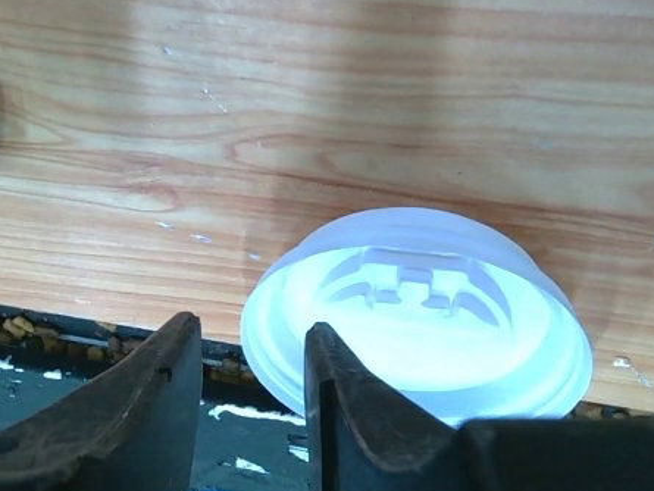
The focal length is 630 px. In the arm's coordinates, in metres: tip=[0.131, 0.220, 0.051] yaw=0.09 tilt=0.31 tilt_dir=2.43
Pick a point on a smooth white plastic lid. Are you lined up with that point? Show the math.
Smooth white plastic lid: pixel (431, 291)
Where the gripper would land: (285, 233)
Offset right in the picture ~ 0.042 m
Offset up in the picture ~ -0.005 m
Picture right, in the arm's axes = (cos(yaw), sin(yaw)) = (cos(0.09), sin(0.09)) = (0.996, 0.090)
Picture up, in the arm's axes = (-sin(yaw), cos(yaw)) = (-0.090, 0.996)
Move = offset right * picture right + offset up * picture up = 0.042 * (0.996, 0.090) + (-0.005) * (-0.090, 0.996) = (0.042, -0.001) m
Goal = tip + move = (0.131, 0.220) + (0.042, -0.001) = (0.173, 0.219) m
Length of the move = sqrt(0.042**2 + (-0.001)**2) = 0.042 m
Lined up (within 0.02 m)? 0.042 >= 0.02, so no
